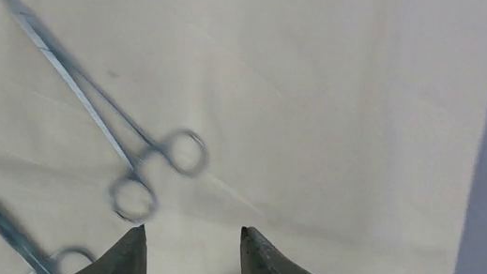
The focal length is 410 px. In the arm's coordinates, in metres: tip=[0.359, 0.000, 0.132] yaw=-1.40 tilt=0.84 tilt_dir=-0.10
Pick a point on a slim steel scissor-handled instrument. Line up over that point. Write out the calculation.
Slim steel scissor-handled instrument: at (157, 147)
Where the gripper would land: (142, 199)
Offset right in the picture ≈ 0.010 m
Offset up in the picture ≈ 0.033 m
Picture right, in the arm's axes = (cos(yaw), sin(yaw)) = (cos(-1.40), sin(-1.40)) = (0.170, -0.985)
Picture up, in the arm's axes = (-sin(yaw), cos(yaw)) = (0.985, 0.170)
Move = offset right × picture right + offset up × picture up = 0.010 × (0.170, -0.985) + 0.033 × (0.985, 0.170) = (0.034, -0.004) m
New position = tip + move = (0.359, 0.000) + (0.034, -0.004) = (0.393, -0.004) m
Distance to move = √(0.034² + (-0.004)²) = 0.034 m
Lined up before the move (within 0.02 m)? 0.034 ≥ 0.02, so no
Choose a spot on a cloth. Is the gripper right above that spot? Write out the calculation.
Cloth: at (323, 65)
Where the gripper would land: (142, 199)
Offset right in the picture ≈ 0.131 m
Offset up in the picture ≈ 0.093 m
Picture right, in the arm's axes = (cos(yaw), sin(yaw)) = (cos(-1.40), sin(-1.40)) = (0.170, -0.985)
Picture up, in the arm's axes = (-sin(yaw), cos(yaw)) = (0.985, 0.170)
Move = offset right × picture right + offset up × picture up = 0.131 × (0.170, -0.985) + 0.093 × (0.985, 0.170) = (0.114, -0.113) m
New position = tip + move = (0.359, 0.000) + (0.114, -0.113) = (0.473, -0.113) m
Distance to move = √(0.114² + (-0.113)²) = 0.161 m
Lined up (within 0.02 m)? 0.161 ≥ 0.02, so no
